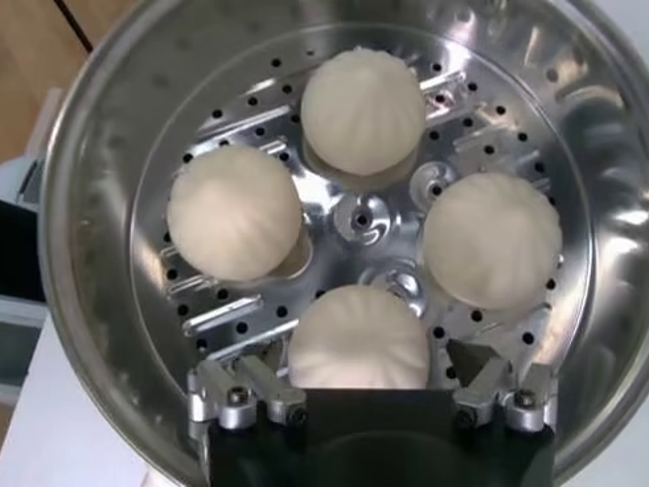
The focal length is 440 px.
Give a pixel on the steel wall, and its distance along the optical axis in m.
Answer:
[103,159], 0.237 m

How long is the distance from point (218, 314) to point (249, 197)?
0.07 meters

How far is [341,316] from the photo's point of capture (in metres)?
0.24

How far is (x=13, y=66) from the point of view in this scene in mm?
1442

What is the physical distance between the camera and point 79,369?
0.18 metres

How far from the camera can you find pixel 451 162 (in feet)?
0.90

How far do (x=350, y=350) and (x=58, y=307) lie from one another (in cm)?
13.6

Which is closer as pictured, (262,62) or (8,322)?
(262,62)

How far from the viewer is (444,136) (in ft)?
0.92

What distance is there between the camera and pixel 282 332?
0.25 metres

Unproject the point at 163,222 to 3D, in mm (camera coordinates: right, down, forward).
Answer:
(-98, -12, 271)

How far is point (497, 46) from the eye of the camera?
272mm

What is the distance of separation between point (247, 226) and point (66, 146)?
0.09m

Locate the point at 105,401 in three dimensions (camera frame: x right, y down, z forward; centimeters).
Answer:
(-8.8, 6.3, 17.9)

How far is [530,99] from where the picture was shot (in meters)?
0.28

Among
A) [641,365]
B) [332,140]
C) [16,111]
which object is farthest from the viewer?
[16,111]

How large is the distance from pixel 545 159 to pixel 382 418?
0.663 feet

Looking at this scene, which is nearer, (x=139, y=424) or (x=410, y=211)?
(x=139, y=424)
